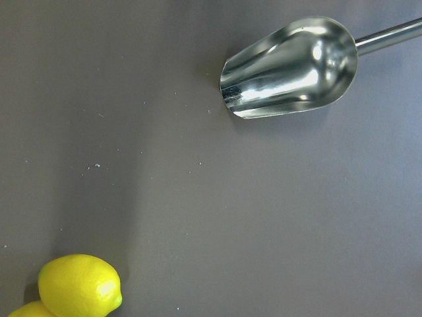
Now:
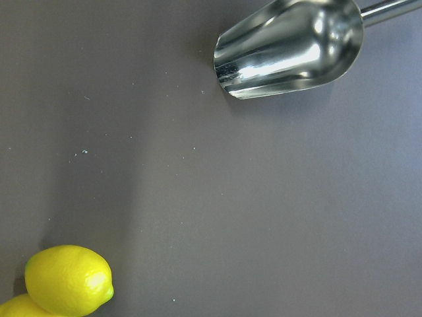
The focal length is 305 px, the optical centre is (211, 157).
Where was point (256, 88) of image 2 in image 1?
[258, 109]
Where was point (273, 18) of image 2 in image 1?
[276, 46]
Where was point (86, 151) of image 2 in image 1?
[98, 165]
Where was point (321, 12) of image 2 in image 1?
[319, 41]
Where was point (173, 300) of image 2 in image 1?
[177, 308]
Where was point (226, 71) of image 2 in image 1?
[231, 92]
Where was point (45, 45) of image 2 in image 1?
[63, 66]
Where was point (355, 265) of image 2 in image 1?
[350, 276]
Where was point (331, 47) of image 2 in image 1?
[329, 72]
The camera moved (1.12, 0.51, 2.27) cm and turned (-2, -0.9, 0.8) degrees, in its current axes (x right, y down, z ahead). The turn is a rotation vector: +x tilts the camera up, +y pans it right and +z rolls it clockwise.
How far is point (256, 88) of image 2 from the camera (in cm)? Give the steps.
Same point in image 1: (258, 109)
Lens distortion: small
Corrected for the turn = (258, 109) rotated by (2, 0.9, -0.8) degrees = (262, 97)
Shift in y = 97 - 88 = 9 px, too small to triangulate
Depth ≈ 32.4 cm
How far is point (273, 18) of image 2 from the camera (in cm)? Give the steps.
Same point in image 1: (276, 46)
Lens distortion: small
Corrected for the turn = (276, 46) rotated by (2, 0.9, -0.8) degrees = (280, 32)
Shift in y = 32 - 18 = 14 px
Pixels from centre = 32 - 157 = -125 px
Depth = (focal length * move down - pixels from centre * move ahead) / shift = (305 * 0.51 - (-125) * 2.27) / 14 = (155.55 - (-283.75)) / 14 = 439.3 / 14 = 31.4 cm
